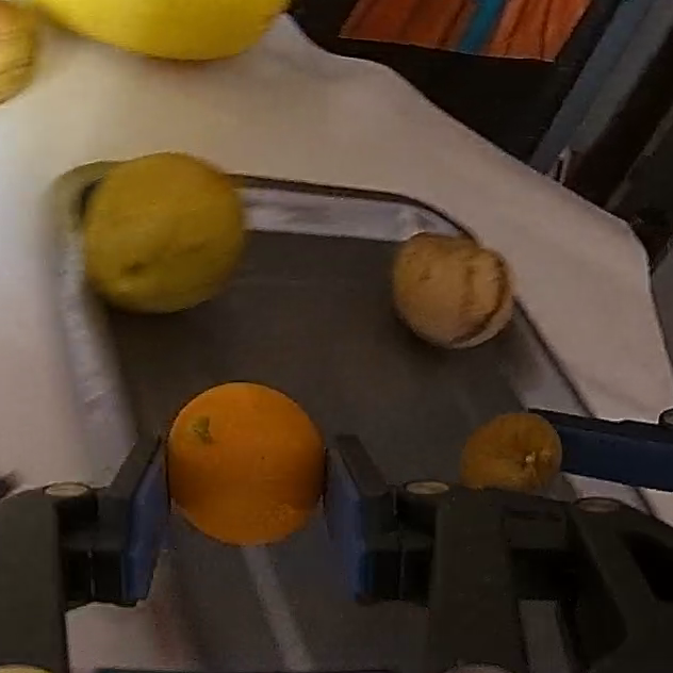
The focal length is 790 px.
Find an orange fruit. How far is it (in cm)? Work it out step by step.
Location: (247, 466)
Endpoints: (245, 382), (245, 544)
Size in pixels = 544 − 382 = 162 px
Physical size ≈ 3.2 cm
Distance from the camera = focal length × physical size ÷ size in pixels = 790 × 3.2 ÷ 162 = 15.6 cm
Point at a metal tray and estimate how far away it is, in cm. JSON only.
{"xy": [306, 323], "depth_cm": 30.3}
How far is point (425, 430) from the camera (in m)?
0.280
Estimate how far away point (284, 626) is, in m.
0.200
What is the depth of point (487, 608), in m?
0.071
